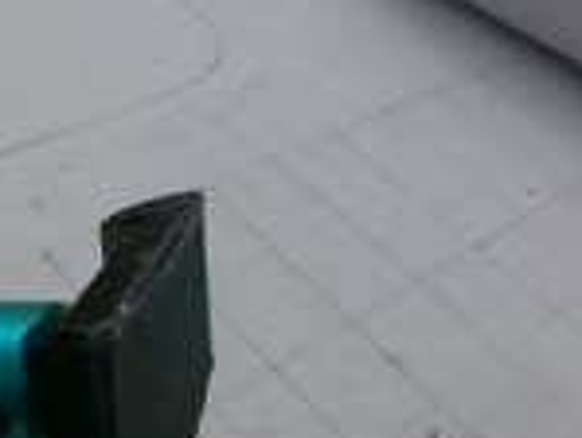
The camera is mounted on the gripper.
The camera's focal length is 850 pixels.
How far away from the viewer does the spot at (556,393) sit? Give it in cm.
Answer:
16.2 cm from the camera.
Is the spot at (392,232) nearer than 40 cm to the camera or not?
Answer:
Yes
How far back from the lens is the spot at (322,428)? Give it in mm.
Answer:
I'd estimate 149 mm.
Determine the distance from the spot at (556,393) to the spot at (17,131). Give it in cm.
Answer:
The distance is about 13.0 cm.
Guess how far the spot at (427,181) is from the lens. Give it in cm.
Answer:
It's about 20.5 cm away.
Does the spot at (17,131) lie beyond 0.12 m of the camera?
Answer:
Yes
